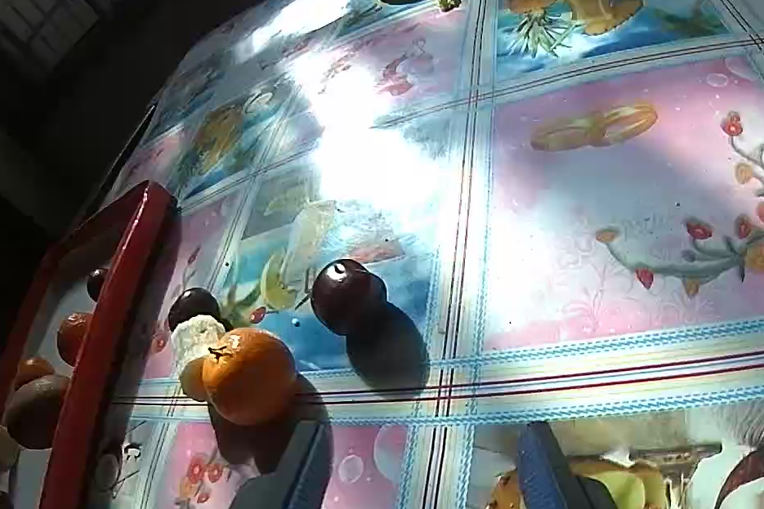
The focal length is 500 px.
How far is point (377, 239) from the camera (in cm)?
20.6
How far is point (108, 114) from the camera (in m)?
1.481
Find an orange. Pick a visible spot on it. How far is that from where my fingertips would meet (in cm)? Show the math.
Where the fingertips would meet: at (424, 448), depth ~ 12.9 cm
Orange: at (251, 377), depth ~ 16.4 cm
Forward = object depth - fingertip depth = 16.4 - 12.9 = 3.5 cm
Right of the fingertips ~ -5.9 cm
Down from the fingertips ~ -1.3 cm
Distance = sqrt(forward**2 + right**2 + down**2) = sqrt(3.5**2 + (-5.9)**2 + (-1.3)**2) = 7.0 cm
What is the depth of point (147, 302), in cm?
28.1
